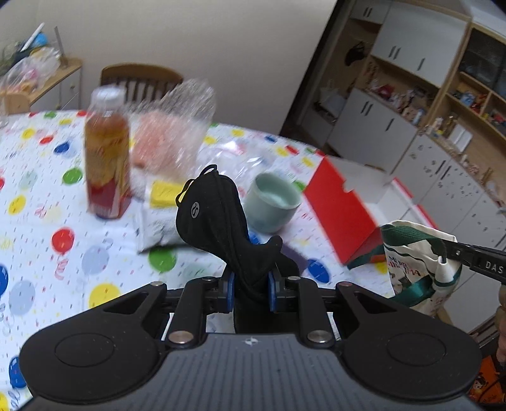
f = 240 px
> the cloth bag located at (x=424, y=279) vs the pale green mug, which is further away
It would be the pale green mug.
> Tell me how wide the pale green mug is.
Close to 82 millimeters.
